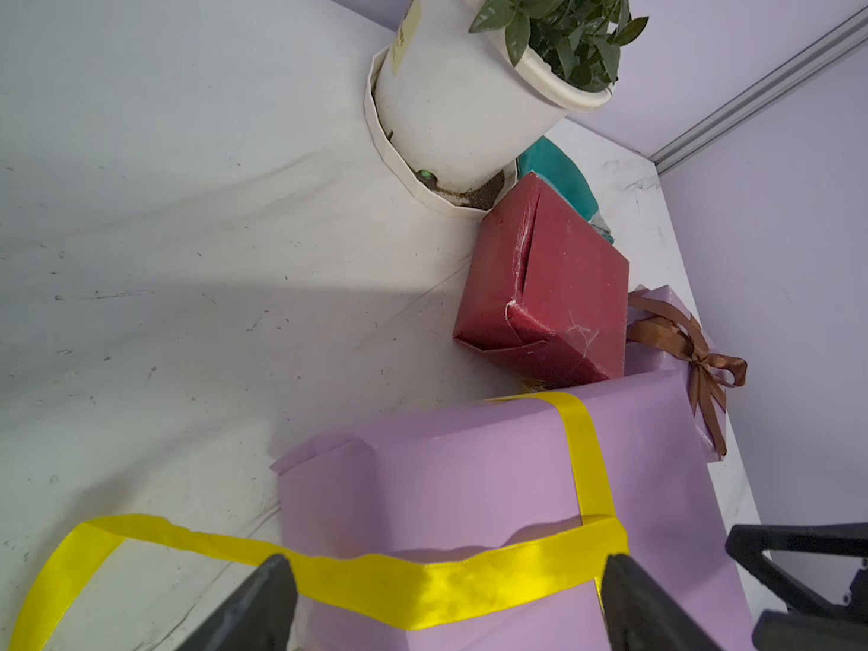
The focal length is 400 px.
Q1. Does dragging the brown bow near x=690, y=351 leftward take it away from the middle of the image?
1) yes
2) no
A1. 2

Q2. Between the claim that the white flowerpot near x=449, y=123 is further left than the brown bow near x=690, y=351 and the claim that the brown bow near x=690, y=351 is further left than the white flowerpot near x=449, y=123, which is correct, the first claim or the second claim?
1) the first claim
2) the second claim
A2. 1

